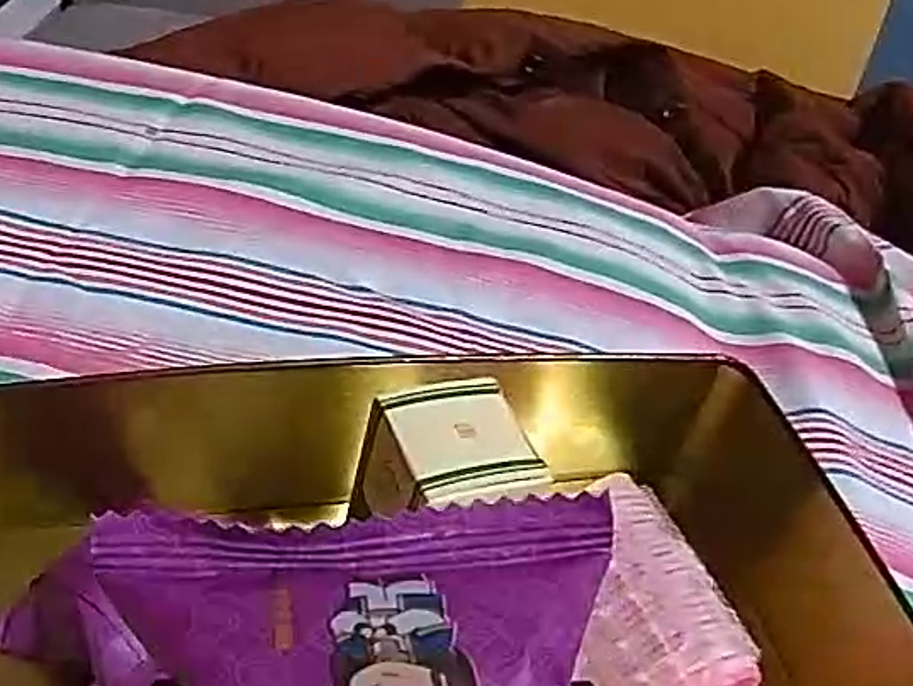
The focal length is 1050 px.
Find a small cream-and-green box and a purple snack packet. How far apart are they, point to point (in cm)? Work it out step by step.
Small cream-and-green box: at (443, 442), depth ~ 21.8 cm
Purple snack packet: at (377, 680), depth ~ 10.1 cm
Difference across the image ~ 2.7 cm
Depth difference = 21.8 - 10.1 = 11.7 cm
Straight-line distance = sqrt(difference across the image**2 + depth difference**2) = sqrt(2.7**2 + 11.7**2) = 12.0 cm
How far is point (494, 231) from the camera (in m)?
0.406
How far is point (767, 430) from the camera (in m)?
0.277
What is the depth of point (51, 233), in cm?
35.7
